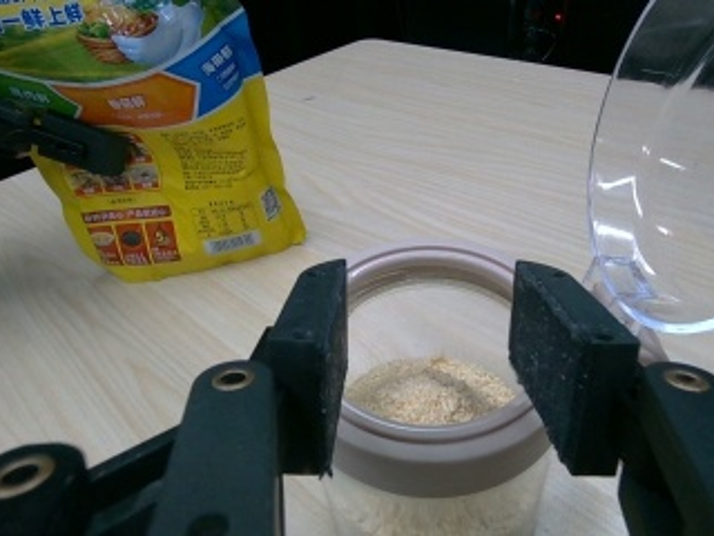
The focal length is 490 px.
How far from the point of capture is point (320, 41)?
1438 millimetres

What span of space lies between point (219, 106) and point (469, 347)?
0.583 feet

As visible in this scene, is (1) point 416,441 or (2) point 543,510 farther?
(2) point 543,510

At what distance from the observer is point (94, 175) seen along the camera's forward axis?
283 mm

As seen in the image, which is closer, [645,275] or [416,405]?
[645,275]

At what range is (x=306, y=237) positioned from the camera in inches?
13.14

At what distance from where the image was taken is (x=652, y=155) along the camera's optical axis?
12.2 centimetres

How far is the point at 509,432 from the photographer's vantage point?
4.11 inches

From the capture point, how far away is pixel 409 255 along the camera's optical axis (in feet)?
0.52

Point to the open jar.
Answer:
(436, 445)

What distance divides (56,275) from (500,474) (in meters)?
0.33

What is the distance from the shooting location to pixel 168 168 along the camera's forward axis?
28.1 centimetres

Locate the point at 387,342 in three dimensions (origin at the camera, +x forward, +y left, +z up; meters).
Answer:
(0.252, -0.016, -0.039)

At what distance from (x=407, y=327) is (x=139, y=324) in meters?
0.15

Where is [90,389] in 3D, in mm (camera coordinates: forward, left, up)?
(253, 134, -61)

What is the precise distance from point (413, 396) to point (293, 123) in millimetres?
386

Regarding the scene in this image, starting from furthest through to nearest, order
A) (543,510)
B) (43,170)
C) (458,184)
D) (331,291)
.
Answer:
(458,184)
(43,170)
(543,510)
(331,291)

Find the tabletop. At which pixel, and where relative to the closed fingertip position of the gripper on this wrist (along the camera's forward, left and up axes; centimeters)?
(420, 144), offset (31.2, -4.0, 11.5)

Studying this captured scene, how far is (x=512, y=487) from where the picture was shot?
0.389 feet

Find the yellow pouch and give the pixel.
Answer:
[157,135]
